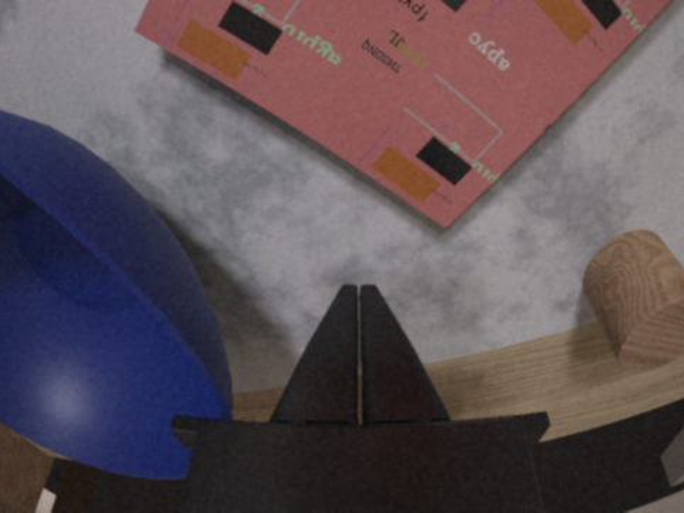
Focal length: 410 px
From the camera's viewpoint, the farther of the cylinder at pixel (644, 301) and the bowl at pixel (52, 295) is the bowl.
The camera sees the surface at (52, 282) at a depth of 18 cm.
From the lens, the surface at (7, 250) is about 17 cm away.
